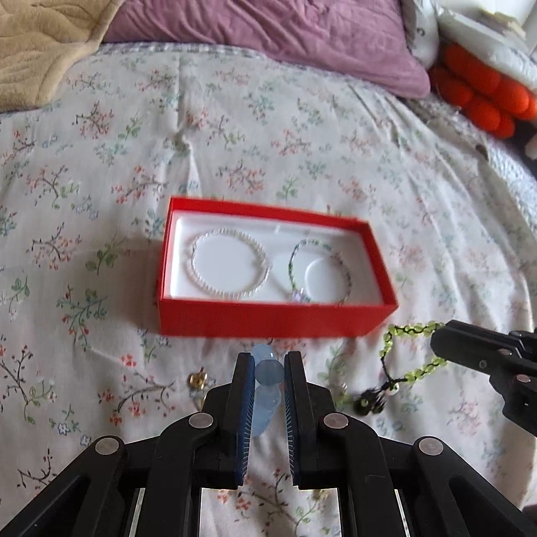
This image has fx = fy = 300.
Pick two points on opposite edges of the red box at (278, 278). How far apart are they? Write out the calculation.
Actual size ≈ 10.8 cm
Endpoints: (276, 337), (281, 208)
Apparent size = √((281 - 276)² + (337 - 208)²) = 129 px
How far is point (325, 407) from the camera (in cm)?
8.4
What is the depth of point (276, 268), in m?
0.241
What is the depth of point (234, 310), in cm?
19.5
